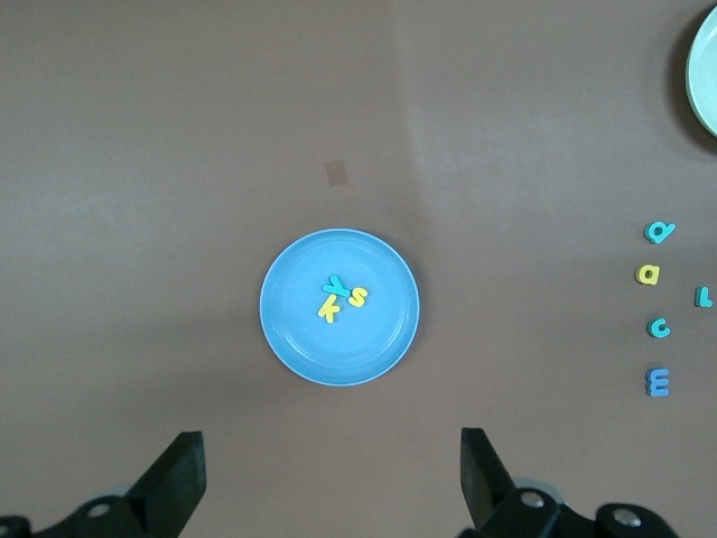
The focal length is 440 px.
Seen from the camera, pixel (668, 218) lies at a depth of 54.8 cm.
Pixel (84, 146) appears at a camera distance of 54.5 cm.
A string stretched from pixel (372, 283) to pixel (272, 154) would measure 20.5 cm.
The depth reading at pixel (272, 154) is 54.4 cm.
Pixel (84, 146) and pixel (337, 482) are 54.8 cm apart.
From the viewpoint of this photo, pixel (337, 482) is 58.5 cm away.
